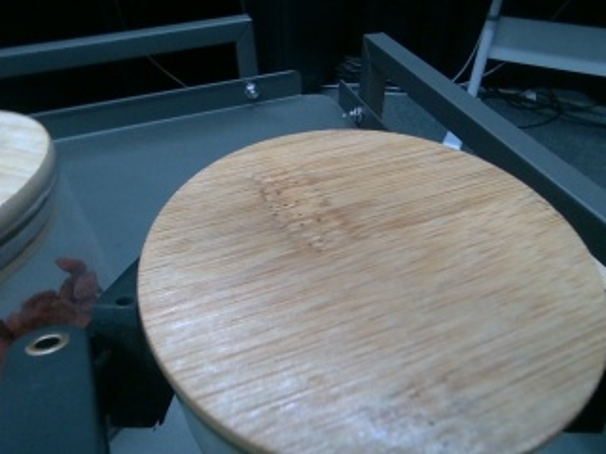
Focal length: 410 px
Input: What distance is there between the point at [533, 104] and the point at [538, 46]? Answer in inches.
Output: About 12.9 inches
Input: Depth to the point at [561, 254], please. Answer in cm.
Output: About 5.7 centimeters
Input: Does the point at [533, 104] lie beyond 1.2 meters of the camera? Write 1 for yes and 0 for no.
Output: 1
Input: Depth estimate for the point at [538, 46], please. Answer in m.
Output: About 1.436 meters
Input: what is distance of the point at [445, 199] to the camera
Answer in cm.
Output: About 6.6 centimeters
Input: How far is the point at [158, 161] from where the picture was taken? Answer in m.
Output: About 0.242 meters
